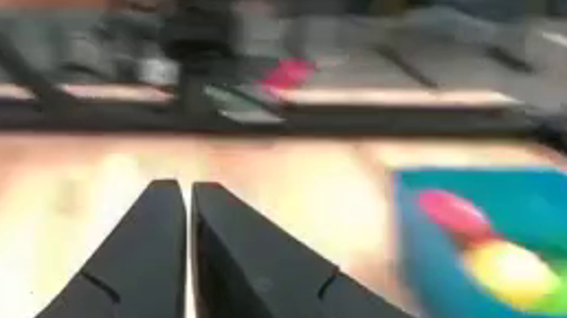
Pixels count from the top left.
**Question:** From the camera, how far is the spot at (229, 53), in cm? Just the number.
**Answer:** 74.8

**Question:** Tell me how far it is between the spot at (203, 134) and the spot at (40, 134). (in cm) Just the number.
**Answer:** 16.9

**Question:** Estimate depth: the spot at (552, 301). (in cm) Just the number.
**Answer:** 42.4

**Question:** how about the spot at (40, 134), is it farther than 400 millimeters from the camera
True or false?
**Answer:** True

